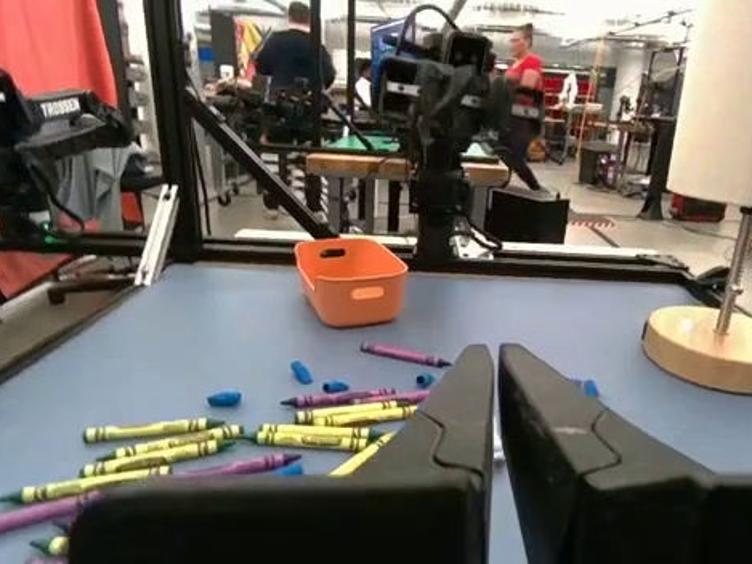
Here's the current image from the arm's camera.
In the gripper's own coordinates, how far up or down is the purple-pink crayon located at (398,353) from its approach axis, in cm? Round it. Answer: down: 18 centimeters
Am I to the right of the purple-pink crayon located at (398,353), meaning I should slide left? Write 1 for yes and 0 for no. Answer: 1
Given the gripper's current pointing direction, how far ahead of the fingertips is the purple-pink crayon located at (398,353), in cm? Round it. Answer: 35 centimeters
